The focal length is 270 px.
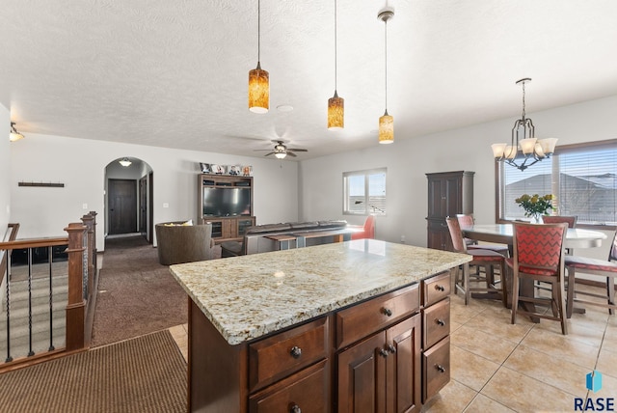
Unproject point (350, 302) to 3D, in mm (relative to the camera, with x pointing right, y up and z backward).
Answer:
(168, -385, -1085)

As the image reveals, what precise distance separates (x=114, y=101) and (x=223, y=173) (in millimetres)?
4087

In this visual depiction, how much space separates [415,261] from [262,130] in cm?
462

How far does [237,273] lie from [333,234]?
12.6ft

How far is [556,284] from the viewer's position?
8.45 ft

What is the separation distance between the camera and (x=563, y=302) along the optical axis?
2.53m

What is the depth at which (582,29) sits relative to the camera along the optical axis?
91.0 inches

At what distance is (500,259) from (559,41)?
7.30 ft

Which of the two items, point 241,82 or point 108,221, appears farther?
point 108,221

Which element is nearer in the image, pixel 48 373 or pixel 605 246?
pixel 48 373

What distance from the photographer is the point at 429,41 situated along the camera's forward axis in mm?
2467

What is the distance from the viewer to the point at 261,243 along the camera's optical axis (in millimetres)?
4578

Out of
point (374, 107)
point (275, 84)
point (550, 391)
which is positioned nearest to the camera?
point (550, 391)

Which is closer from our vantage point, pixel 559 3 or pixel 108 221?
pixel 559 3

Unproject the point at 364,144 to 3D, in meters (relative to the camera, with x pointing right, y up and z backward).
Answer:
(1.44, 1.59, -6.93)

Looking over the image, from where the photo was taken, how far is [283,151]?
19.1 ft

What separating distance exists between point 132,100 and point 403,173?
18.2 feet

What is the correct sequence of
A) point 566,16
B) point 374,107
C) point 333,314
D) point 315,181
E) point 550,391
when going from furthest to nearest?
point 315,181
point 374,107
point 566,16
point 550,391
point 333,314

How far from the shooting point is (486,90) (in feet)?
11.6

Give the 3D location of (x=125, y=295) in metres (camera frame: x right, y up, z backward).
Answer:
(-2.42, -1.18, -3.58)

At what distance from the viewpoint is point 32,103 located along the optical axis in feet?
13.0

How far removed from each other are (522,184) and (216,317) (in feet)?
18.4

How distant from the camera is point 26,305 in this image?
3.62m
